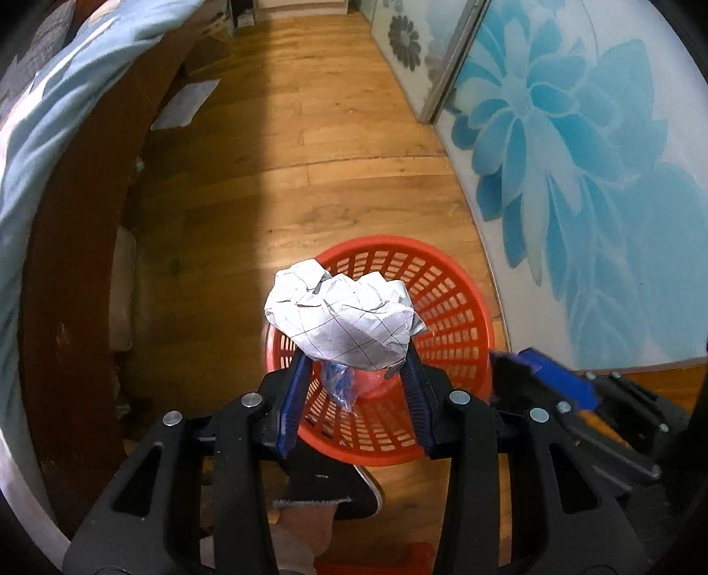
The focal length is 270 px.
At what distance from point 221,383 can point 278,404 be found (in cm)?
49.8

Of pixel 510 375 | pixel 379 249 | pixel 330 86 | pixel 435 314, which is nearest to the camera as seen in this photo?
pixel 510 375

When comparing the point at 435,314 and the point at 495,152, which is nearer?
the point at 435,314

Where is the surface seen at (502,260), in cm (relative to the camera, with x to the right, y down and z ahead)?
(32.7, -5.1, 54.0)

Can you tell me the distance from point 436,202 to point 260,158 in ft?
1.49

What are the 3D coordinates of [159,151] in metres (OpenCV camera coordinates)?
(-0.598, -0.404, 0.601)

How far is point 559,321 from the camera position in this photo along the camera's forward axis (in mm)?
383

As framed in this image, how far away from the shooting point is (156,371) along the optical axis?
462 mm

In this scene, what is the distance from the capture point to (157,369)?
0.46m

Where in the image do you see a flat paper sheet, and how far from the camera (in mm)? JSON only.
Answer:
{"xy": [186, 103], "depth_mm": 657}

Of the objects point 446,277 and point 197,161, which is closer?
point 446,277

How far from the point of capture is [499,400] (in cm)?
11.9

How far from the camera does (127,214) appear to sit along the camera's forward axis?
54.2cm

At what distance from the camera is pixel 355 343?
97 mm

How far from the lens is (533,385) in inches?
4.03

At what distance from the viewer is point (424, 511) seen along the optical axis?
435 millimetres

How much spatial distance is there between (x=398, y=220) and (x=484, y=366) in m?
0.40

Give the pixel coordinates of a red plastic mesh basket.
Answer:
(447,304)
